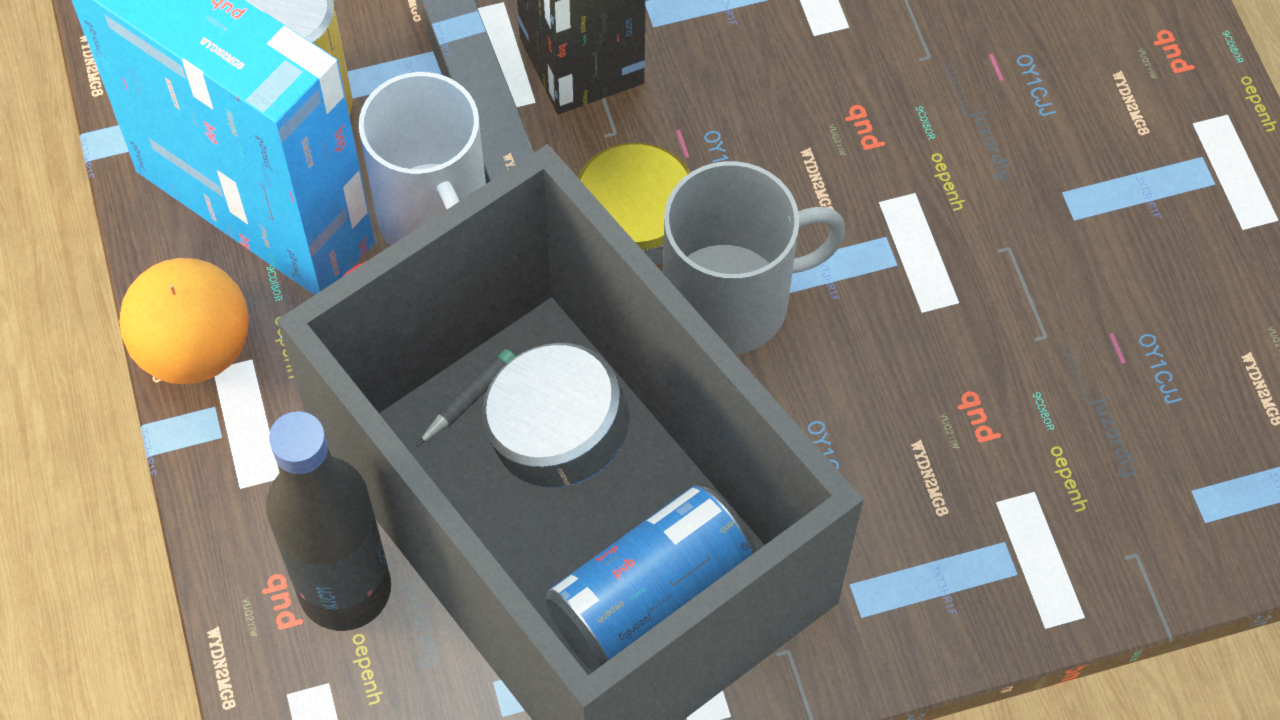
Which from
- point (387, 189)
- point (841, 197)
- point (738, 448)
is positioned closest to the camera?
point (738, 448)

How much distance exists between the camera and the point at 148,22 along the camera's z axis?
1342mm

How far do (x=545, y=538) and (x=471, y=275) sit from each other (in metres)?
0.176

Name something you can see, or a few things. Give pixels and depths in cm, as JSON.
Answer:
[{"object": "marker", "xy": [467, 396], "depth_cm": 146.5}, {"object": "bottle", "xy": [325, 528], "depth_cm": 127.2}]

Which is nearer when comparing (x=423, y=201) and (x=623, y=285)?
(x=623, y=285)

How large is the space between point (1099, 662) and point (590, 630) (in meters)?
0.329

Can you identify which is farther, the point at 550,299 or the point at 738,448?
the point at 550,299

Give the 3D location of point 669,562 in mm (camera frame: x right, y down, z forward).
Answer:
(18, 123, 1356)

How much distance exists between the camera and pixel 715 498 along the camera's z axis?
137.5 cm

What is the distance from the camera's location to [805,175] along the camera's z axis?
155.8cm

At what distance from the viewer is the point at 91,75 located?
159.2 cm

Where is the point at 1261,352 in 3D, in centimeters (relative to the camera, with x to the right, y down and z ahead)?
(41.9, -0.5, 149.8)

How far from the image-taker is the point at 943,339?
59.11 inches

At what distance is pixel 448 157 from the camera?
60.84 inches

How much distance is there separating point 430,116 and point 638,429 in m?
0.255

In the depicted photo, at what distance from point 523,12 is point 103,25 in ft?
1.032

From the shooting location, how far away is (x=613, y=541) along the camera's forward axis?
143.2cm

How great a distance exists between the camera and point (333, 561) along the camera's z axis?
1302 millimetres
